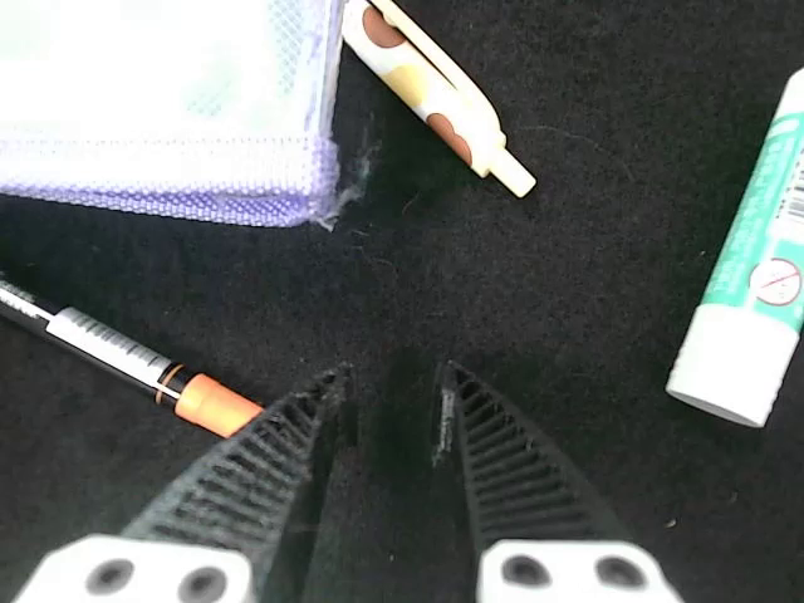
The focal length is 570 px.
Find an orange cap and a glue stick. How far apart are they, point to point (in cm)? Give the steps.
Orange cap: at (207, 405), depth ~ 13.2 cm
Glue stick: at (741, 339), depth ~ 12.7 cm
Gap in the image plane ~ 12.2 cm
Depth gap = 13.2 - 12.7 = 0.5 cm
Distance = sqrt(gap in the image plane**2 + depth gap**2) = sqrt(12.2**2 + 0.5**2) = 12.2 cm
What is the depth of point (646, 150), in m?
0.145
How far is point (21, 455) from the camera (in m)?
0.144
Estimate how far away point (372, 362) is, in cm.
14.3
